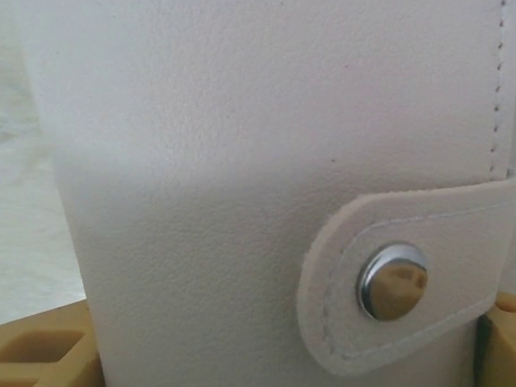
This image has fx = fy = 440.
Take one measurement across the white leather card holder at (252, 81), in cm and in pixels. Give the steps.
Real size ~ 6.1 cm
Edges: (54, 148), (510, 148)
Size in pixels = 510 - 54 = 456 px
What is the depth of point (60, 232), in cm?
13.0
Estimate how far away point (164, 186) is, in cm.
5.2
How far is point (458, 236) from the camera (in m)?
0.06
